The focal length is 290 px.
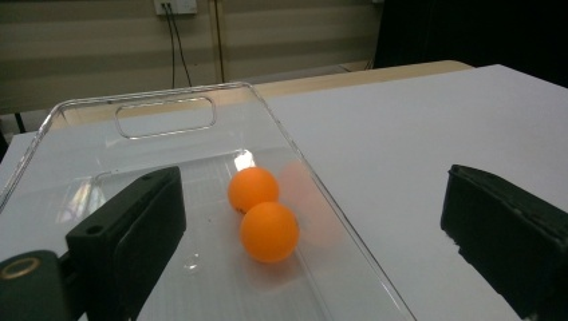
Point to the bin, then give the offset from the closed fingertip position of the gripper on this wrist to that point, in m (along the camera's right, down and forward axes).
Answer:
(166,94), offset (-0.111, -0.065, 0.137)

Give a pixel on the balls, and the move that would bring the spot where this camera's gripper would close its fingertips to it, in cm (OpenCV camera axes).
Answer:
(268, 232), offset (-1.9, 3.7, 6.8)

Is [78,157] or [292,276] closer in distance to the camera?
[292,276]

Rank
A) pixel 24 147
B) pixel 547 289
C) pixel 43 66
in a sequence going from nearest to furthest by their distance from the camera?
pixel 547 289
pixel 24 147
pixel 43 66

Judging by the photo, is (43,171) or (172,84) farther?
(172,84)

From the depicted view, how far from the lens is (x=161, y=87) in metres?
1.417

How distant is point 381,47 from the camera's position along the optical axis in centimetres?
143.6

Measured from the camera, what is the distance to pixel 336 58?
5.652ft

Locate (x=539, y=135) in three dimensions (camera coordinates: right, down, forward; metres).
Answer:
(0.324, -0.032, 0.367)

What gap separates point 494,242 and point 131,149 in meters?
0.293

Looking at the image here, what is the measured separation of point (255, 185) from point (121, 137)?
14.7 centimetres

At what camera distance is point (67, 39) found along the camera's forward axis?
117.3cm

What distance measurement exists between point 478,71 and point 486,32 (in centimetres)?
65.2

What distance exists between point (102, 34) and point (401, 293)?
1455mm

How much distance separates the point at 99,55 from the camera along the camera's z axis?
124.5 cm

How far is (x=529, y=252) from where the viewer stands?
63 mm

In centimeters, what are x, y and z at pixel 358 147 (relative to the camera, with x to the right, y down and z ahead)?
(8.4, -1.5, 33.2)

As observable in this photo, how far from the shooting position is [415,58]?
1289 mm

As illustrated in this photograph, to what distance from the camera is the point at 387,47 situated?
4.585ft
